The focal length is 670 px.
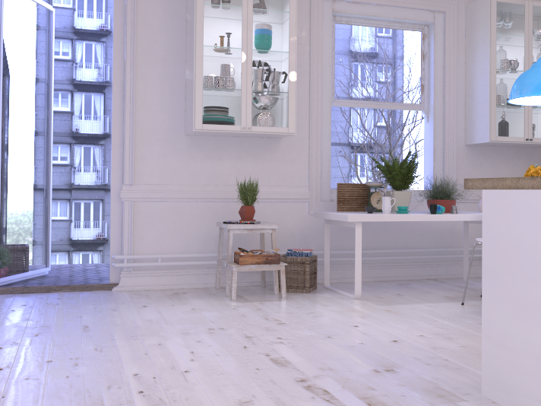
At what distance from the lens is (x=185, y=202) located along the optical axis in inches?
217

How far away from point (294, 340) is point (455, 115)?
3.42 m

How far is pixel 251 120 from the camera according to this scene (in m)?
5.25

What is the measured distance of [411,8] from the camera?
609cm

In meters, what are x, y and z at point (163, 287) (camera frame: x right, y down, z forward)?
(-0.84, 0.67, 5.41)

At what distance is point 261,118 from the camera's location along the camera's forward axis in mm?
5271

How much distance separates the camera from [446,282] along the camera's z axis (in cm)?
584

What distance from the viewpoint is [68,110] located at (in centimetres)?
846

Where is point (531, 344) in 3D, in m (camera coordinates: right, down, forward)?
(0.90, 0.49, 2.31)

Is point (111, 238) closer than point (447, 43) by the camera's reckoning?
Yes

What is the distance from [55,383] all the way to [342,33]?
4.22m

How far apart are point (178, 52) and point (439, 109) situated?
2.45 metres

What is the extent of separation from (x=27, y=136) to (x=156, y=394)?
12.4 ft

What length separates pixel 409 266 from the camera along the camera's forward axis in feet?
19.9

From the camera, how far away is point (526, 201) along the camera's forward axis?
2.33 meters

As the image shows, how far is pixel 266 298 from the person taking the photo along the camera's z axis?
4.96 metres

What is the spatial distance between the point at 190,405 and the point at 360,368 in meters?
0.85

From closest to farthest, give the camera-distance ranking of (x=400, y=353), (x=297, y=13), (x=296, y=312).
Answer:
(x=400, y=353) < (x=296, y=312) < (x=297, y=13)

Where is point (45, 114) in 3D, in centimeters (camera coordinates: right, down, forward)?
(-200, -79, 611)

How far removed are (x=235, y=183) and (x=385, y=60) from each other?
186 cm

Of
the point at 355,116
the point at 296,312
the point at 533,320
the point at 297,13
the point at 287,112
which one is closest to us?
the point at 533,320

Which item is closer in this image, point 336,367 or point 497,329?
point 497,329

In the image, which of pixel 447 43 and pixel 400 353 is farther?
pixel 447 43
